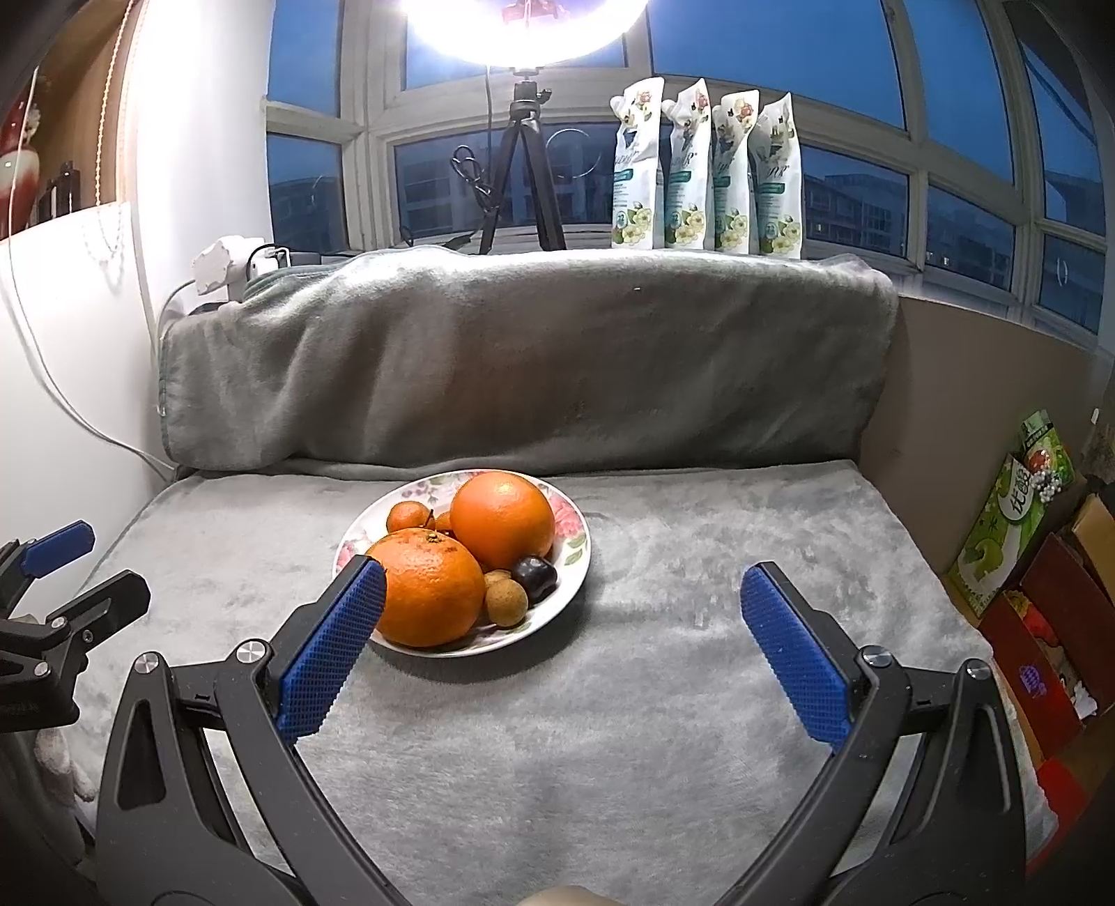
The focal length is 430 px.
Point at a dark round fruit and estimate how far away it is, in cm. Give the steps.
Location: (532, 573)
Edge pixels: (523, 558), (548, 594)
Span in the image = √((548 − 523)² + (594 − 558)²) = 44 px
True span ≈ 2.6 cm
Depth = focal length × true span ÷ span in the image = 430 × 2.6 ÷ 44 = 25.4 cm
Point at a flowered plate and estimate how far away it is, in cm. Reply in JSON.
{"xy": [571, 552], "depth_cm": 27.4}
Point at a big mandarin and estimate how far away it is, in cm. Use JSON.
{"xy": [501, 517], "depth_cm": 25.7}
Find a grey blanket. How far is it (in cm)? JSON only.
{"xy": [628, 753], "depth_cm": 16.7}
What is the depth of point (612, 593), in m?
0.266
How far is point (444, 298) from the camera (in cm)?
32.2
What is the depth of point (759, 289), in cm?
30.9
